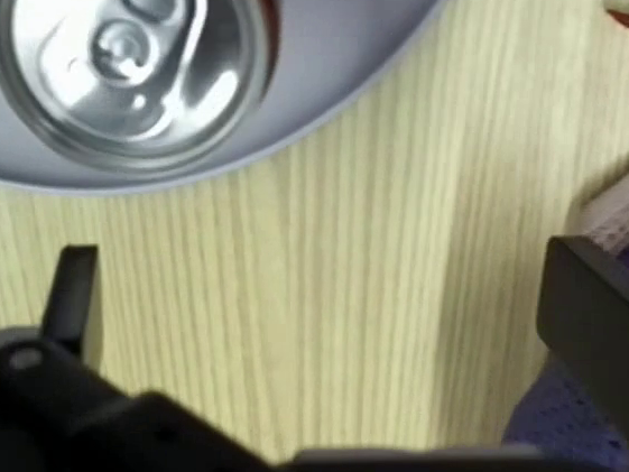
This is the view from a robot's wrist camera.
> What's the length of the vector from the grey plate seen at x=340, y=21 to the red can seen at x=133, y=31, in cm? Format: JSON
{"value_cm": 10.8}
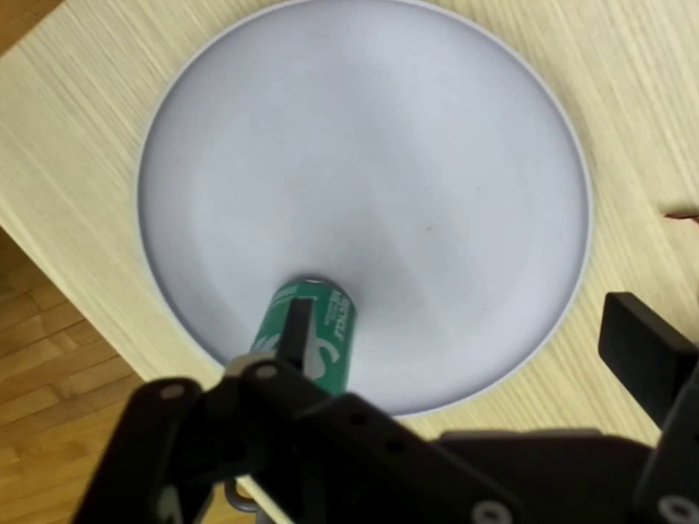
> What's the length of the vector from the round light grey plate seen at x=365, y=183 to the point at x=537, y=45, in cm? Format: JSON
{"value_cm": 11.4}
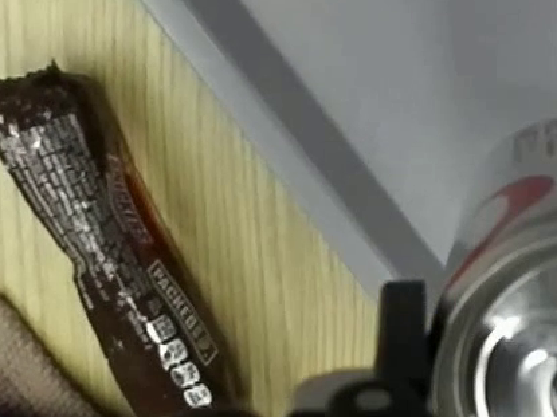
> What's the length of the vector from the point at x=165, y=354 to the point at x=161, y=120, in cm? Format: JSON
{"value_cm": 7.5}
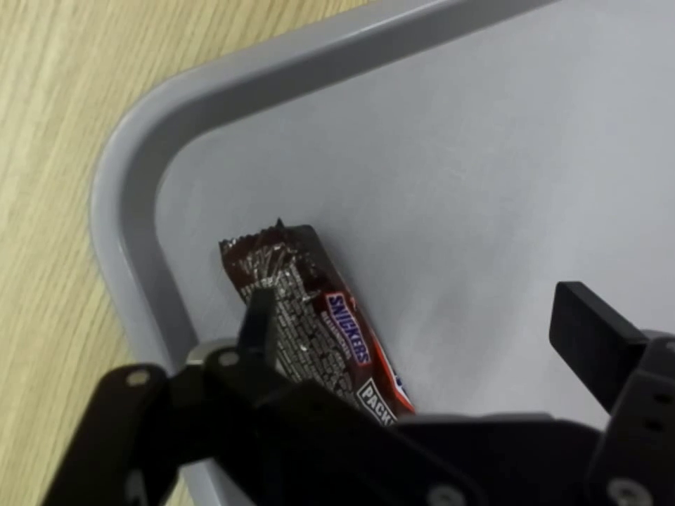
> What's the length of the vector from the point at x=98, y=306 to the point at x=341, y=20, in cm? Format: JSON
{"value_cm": 14.4}
